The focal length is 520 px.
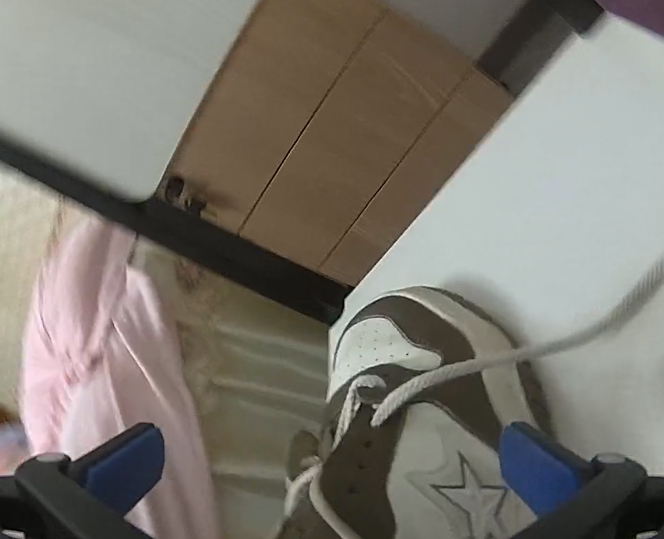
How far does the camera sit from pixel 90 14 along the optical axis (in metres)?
0.298

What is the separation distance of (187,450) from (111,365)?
0.169 metres

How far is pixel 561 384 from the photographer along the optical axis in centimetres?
22.1

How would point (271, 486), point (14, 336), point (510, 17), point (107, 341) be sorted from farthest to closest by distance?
point (14, 336) → point (510, 17) → point (107, 341) → point (271, 486)

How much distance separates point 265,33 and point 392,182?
28.5cm

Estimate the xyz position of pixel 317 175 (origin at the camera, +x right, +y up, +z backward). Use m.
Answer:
(-0.021, 0.135, -0.736)

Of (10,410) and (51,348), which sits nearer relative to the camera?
(51,348)

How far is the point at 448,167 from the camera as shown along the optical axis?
2.448 ft

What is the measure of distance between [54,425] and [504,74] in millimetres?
1214

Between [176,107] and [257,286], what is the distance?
0.541 ft

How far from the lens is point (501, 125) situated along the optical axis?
1.116 feet

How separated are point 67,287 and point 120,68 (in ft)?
1.772

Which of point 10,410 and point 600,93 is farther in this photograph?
point 10,410

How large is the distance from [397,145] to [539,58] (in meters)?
0.537

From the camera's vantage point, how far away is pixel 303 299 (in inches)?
17.52

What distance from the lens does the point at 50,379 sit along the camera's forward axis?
772 millimetres

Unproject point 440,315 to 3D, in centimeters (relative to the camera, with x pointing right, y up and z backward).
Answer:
(5.4, -2.3, -25.7)

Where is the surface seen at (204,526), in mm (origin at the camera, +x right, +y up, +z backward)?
(-148, -294, -537)

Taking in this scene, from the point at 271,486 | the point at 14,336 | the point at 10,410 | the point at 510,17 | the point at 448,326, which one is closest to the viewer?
the point at 448,326

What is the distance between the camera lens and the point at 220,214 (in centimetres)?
75.6

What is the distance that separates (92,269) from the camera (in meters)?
0.791

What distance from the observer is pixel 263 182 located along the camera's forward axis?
73.4cm

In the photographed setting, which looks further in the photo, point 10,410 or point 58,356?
point 10,410
